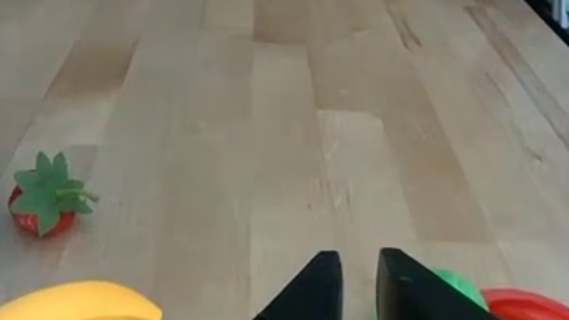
| camera-to-spot at pixel (75, 70) distance | 40 cm |
| the spot at pixel (464, 51) ↔ the spot at pixel (75, 70) distance | 34 cm |
| sensor-to-spot at pixel (470, 65) distance | 48 cm |
| depth to the spot at pixel (515, 73) | 47 cm |
